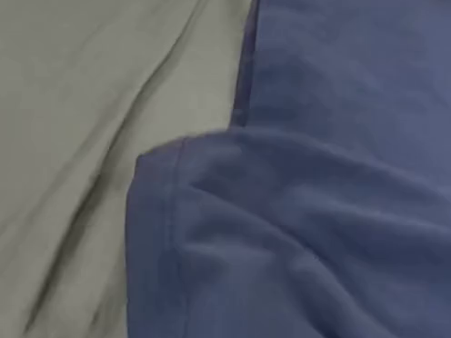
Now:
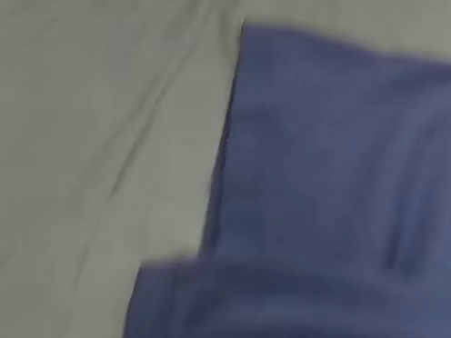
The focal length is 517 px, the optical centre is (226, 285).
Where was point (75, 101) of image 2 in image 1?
out of view
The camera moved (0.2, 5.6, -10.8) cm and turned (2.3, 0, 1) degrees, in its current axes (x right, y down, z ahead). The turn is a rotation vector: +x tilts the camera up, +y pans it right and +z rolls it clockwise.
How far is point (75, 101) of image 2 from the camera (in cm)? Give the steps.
Same point in image 1: out of view, so can't triangulate
Depth by eye ~ 29.4 cm
